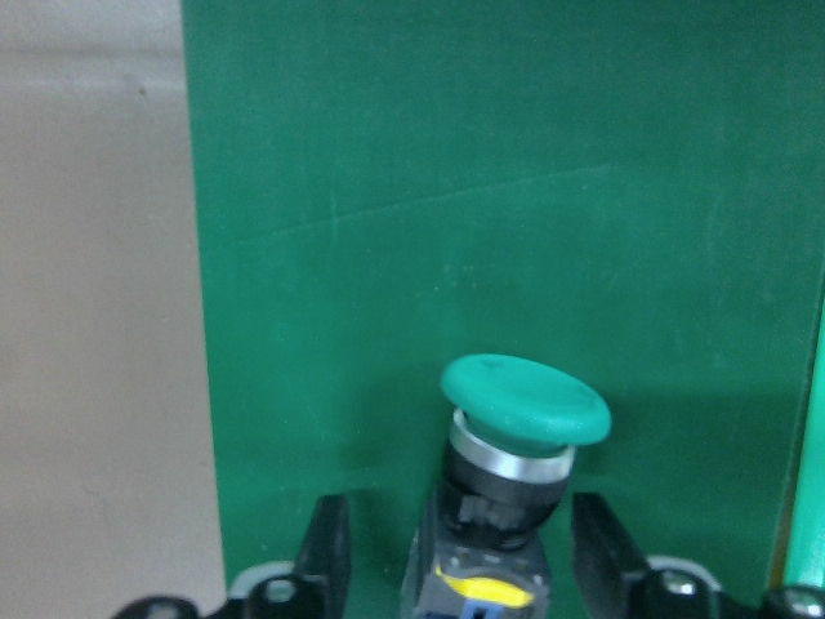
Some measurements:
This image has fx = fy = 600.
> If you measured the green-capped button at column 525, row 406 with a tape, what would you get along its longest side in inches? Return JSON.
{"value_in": 1.6}
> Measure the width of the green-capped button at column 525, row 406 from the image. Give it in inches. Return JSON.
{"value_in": 0.9}
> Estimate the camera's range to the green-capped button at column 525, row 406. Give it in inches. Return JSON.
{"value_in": 5.3}
